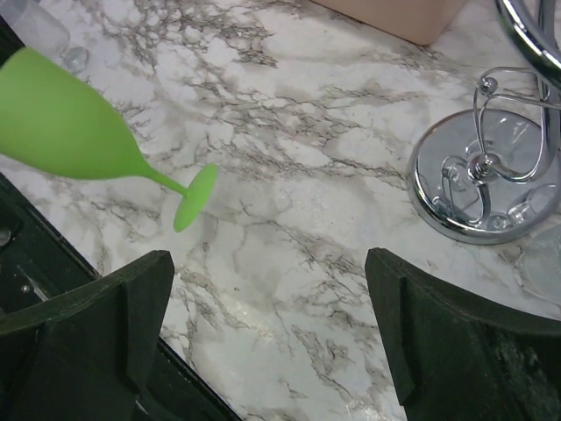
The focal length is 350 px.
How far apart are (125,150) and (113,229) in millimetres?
245

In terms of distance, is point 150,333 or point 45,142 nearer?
point 150,333

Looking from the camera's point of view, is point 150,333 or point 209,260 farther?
point 209,260

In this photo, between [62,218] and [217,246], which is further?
[62,218]

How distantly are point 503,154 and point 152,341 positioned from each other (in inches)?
14.44

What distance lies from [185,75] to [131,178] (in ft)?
0.573

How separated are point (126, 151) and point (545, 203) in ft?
1.268

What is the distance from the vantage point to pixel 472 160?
35.5 centimetres

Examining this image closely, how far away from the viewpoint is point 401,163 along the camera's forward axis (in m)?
0.396

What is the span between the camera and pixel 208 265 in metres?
0.433

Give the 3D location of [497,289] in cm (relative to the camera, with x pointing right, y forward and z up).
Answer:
(21.3, 33.8, -7.7)

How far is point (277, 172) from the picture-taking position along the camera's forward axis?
438 mm

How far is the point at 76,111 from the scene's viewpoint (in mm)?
252

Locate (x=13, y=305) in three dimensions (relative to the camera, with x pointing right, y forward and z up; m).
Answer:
(-0.398, 0.503, -0.138)

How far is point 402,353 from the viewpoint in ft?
0.353

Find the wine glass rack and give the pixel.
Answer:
(465,197)

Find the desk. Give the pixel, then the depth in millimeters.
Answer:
(307, 132), 440 millimeters

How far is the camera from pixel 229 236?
0.435 metres

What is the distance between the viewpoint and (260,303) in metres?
0.402
